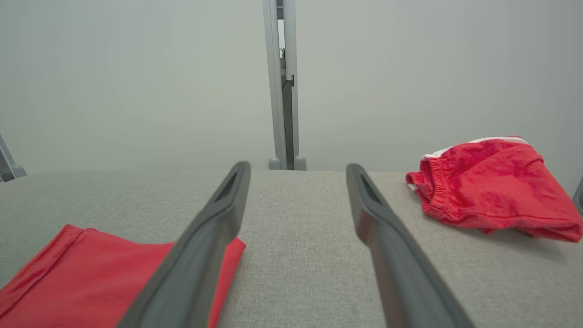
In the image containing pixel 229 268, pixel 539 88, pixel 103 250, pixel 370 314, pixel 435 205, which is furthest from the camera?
pixel 539 88

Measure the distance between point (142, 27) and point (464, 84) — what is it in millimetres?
924

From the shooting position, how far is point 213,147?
0.821 m

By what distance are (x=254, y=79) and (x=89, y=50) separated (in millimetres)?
506

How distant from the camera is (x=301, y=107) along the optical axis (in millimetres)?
745

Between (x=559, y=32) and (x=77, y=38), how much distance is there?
1.349 meters

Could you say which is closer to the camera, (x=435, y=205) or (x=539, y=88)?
(x=435, y=205)

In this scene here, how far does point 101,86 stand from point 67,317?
0.822 meters

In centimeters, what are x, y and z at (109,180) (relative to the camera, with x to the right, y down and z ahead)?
(-34.9, 3.2, 47.4)

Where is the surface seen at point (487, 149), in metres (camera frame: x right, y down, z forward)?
(0.283, -0.022, 0.337)

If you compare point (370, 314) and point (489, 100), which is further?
point (489, 100)

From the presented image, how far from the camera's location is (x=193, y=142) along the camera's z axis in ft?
2.692

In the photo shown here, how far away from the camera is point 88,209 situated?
375mm

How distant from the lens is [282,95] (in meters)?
0.742

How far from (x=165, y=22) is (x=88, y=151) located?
1.810 feet

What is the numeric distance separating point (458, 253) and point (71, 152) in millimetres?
1177

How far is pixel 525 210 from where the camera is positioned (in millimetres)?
254

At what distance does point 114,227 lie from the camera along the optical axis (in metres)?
0.333

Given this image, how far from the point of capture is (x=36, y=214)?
1.223 feet

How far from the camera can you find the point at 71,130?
2.785 ft

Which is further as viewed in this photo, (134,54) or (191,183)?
(134,54)

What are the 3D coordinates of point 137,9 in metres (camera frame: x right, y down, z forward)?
(-0.425, -0.427, 0.660)

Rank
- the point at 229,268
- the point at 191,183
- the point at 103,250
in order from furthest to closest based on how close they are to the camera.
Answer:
the point at 191,183 → the point at 103,250 → the point at 229,268
